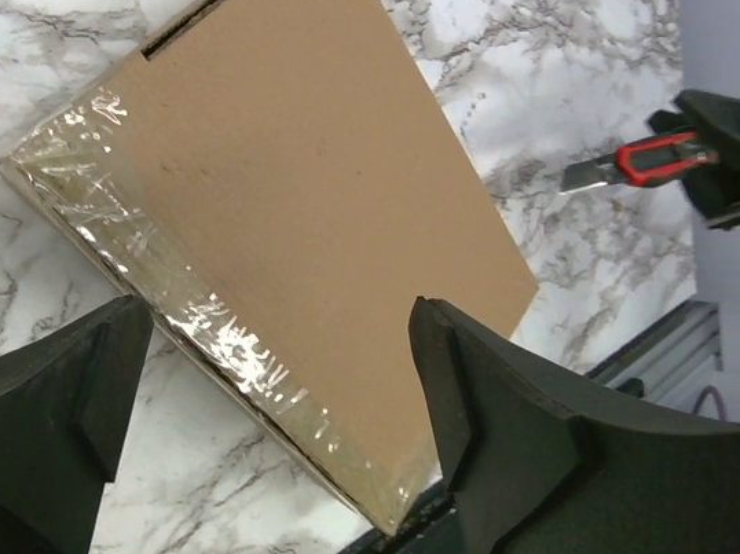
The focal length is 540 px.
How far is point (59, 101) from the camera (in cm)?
24.2
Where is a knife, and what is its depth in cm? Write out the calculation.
Pixel: (655, 160)
Opposite edges: (561, 184), (708, 148)
Apparent size = √((708 − 561)² + (184 − 148)²) = 151 px
Actual size ≈ 9.5 cm
Depth = focal length × actual size ÷ apparent size = 540 × 9.5 ÷ 151 = 34.0 cm
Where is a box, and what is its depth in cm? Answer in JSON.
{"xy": [267, 176], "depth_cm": 23.5}
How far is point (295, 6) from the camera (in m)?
0.238
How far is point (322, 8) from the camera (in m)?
0.246
